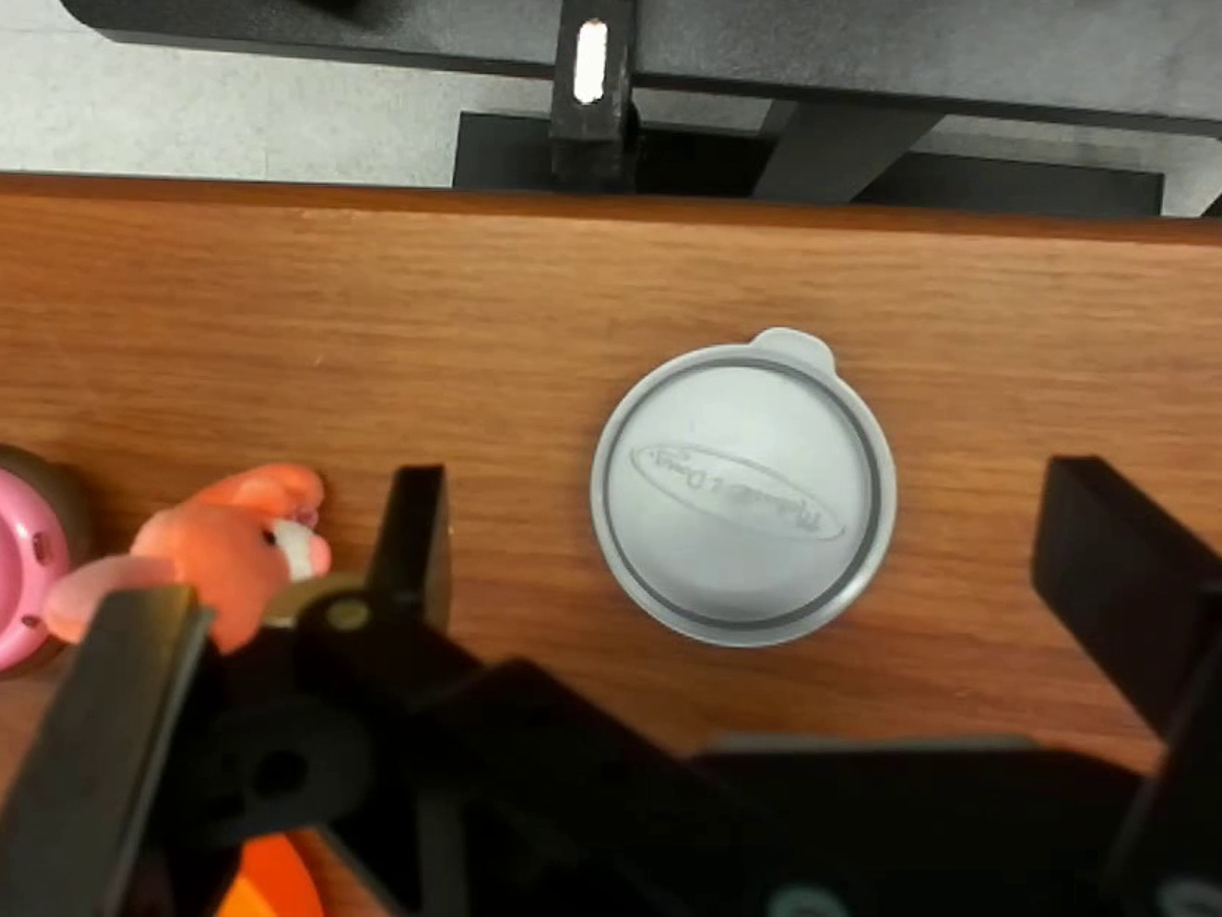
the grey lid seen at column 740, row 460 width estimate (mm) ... 68
